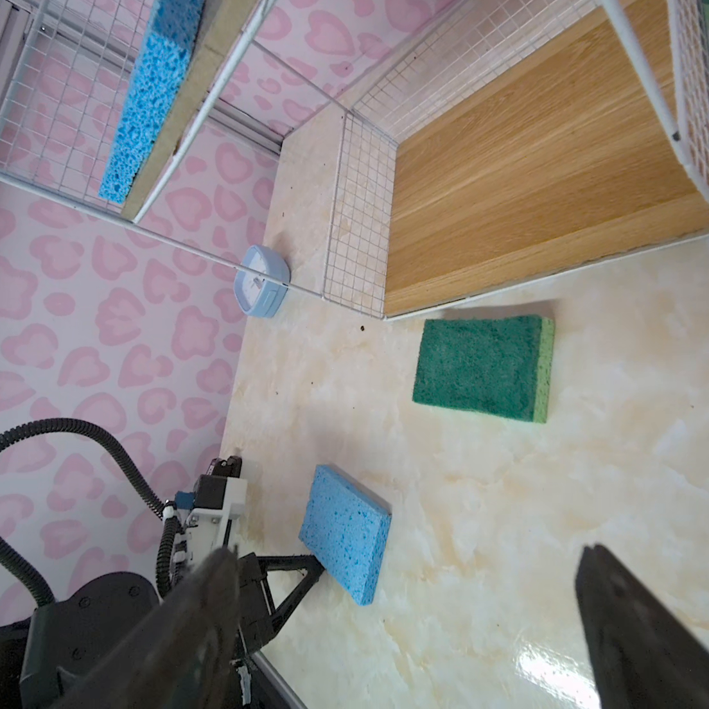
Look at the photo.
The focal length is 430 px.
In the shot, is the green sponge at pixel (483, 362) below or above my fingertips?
above
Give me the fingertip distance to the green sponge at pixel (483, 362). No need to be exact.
24 centimetres
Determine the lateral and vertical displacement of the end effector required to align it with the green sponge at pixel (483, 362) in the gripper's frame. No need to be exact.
6 centimetres right, then 8 centimetres down
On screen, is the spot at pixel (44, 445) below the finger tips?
no
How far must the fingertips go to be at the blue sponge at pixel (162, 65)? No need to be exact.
20 centimetres
